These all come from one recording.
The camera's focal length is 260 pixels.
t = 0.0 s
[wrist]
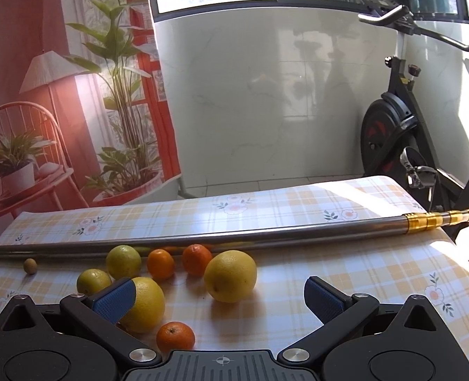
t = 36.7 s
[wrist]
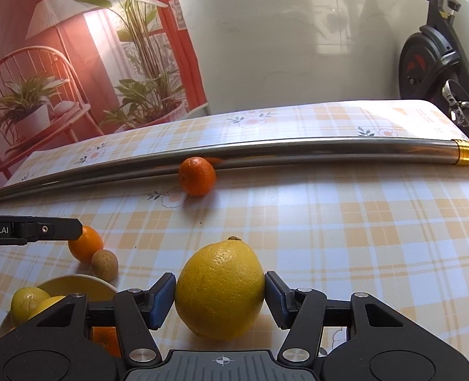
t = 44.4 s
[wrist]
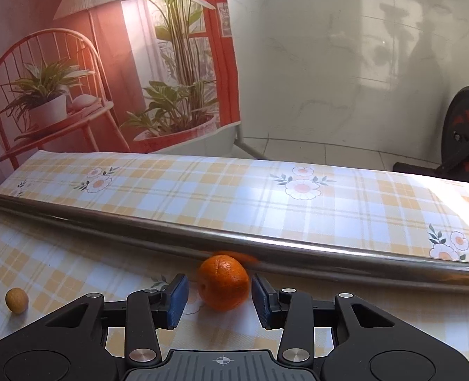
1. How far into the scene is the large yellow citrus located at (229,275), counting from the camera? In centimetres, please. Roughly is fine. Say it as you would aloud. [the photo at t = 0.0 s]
twenty-five centimetres
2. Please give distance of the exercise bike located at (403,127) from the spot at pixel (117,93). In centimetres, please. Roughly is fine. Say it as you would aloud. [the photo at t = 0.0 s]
one hundred fourteen centimetres
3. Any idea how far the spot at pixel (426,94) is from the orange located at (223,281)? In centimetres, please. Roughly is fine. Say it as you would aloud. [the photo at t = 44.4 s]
one hundred thirty-three centimetres
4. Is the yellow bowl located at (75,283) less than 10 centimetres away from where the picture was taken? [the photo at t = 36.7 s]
no
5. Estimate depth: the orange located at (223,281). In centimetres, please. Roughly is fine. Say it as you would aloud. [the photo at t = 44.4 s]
sixteen centimetres
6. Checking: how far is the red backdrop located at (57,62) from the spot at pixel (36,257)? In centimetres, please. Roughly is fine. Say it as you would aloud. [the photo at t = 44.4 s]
seventy-two centimetres
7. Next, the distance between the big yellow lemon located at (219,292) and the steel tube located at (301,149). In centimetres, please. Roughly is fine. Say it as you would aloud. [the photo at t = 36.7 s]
nineteen centimetres
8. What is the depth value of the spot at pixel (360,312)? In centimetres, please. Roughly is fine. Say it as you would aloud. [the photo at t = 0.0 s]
seven centimetres
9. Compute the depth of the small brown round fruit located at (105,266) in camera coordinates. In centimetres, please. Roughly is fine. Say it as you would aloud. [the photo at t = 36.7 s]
twenty centimetres
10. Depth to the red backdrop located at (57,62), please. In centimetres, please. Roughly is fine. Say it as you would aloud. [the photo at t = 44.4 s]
sixty-two centimetres
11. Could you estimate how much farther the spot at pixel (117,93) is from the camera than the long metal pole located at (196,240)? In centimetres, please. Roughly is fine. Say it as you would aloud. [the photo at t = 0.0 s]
sixty centimetres
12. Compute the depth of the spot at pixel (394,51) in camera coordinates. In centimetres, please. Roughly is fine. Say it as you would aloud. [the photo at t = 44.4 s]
eighty-nine centimetres
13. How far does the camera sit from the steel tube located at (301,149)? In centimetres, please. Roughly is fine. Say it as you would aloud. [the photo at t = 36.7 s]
twenty-six centimetres
